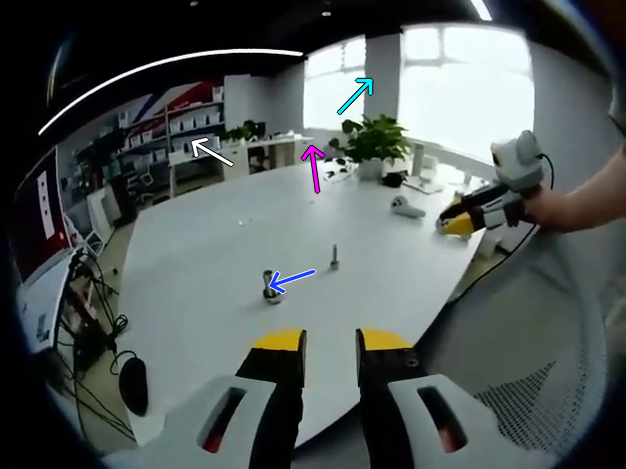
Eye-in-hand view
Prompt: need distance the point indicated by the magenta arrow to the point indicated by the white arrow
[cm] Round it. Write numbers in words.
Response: Three hundred thirty-two centimetres.

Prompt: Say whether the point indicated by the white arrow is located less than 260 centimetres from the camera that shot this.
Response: No.

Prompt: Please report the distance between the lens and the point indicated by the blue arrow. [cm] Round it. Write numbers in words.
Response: Thirty-five centimetres.

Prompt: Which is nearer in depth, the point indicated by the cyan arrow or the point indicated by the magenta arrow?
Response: The point indicated by the cyan arrow.

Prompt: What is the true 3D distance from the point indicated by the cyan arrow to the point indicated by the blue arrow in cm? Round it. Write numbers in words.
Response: Three hundred twenty-one centimetres.

